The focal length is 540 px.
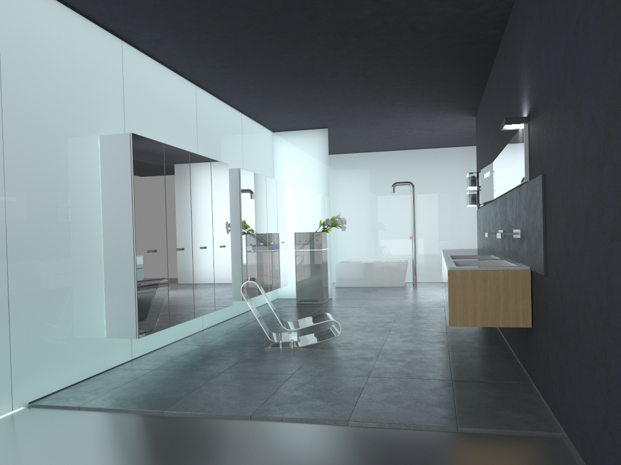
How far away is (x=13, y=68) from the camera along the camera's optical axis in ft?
15.3

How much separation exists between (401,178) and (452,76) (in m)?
7.13

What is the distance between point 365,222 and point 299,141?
4336mm

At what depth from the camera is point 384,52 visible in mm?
7032

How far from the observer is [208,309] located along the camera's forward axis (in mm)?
7553

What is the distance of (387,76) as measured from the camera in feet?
26.6

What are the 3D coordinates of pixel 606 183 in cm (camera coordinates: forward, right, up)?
(271, 149, 31)

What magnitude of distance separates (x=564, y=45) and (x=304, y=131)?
8.71 metres

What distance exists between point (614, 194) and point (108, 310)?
500cm

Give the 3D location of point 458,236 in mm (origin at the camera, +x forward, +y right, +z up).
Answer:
(14953, 4107, 216)

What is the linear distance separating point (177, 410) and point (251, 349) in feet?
7.69

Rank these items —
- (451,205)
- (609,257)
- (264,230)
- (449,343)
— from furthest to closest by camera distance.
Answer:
(451,205) > (264,230) > (449,343) > (609,257)

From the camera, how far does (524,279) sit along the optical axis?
4.91 metres

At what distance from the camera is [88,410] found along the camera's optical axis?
15.0 ft

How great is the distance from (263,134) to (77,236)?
6556 millimetres

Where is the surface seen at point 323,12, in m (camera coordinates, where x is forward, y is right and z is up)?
(5.70, 0.14, 2.46)

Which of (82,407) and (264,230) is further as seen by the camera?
(264,230)

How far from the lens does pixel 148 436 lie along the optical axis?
3.94 meters

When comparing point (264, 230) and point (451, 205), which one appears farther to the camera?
point (451, 205)

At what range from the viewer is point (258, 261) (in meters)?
9.72

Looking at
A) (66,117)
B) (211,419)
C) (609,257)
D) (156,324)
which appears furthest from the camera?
(156,324)

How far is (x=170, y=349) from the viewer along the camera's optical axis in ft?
22.7

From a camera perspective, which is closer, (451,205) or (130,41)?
(130,41)
